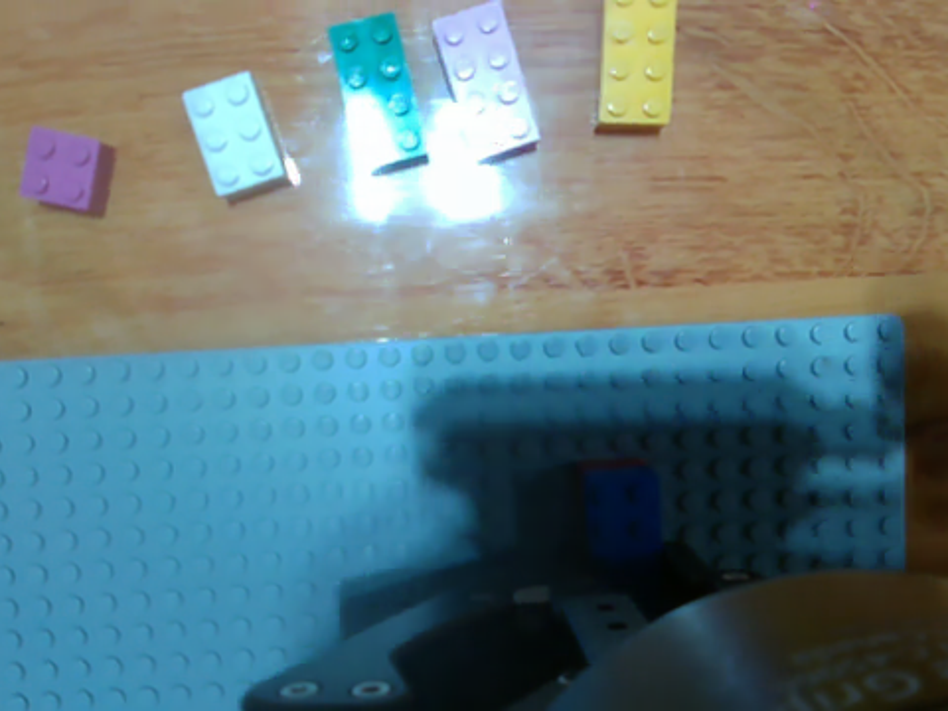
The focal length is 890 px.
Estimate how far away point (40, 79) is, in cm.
21.1
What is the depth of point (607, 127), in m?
0.210
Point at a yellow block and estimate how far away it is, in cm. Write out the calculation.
Pixel: (627, 105)
Endpoints: (603, 61), (672, 65)
Apparent span = √((672 - 603)² + (65 - 61)²) = 69 px
Actual span ≈ 1.6 cm
Distance = focal length × actual span / apparent span = 890 × 1.6 / 69 = 20.6 cm
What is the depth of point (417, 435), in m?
0.215
